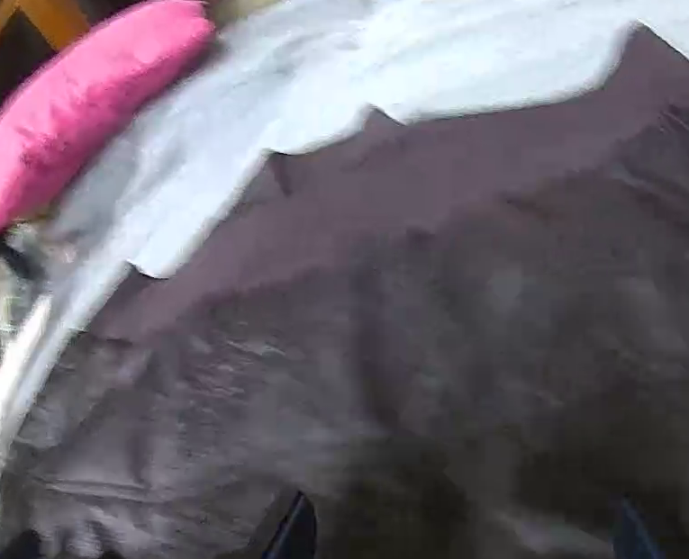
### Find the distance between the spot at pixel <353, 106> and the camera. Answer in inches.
17.5 in

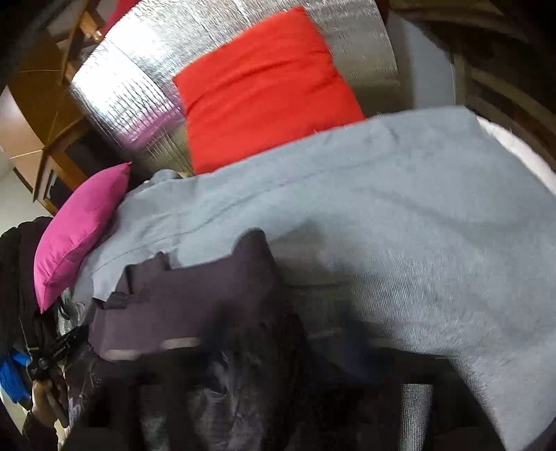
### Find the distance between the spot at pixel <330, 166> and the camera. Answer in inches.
9.2 in

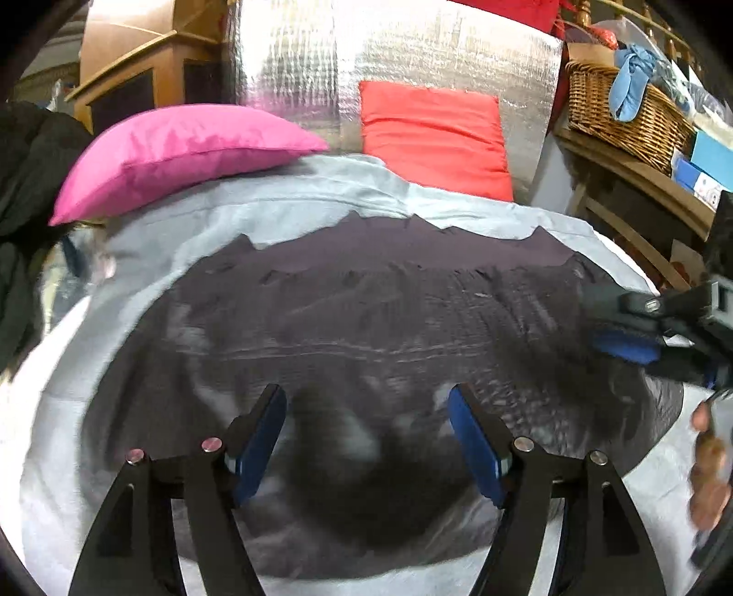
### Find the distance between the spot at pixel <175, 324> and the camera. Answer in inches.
7.0 in

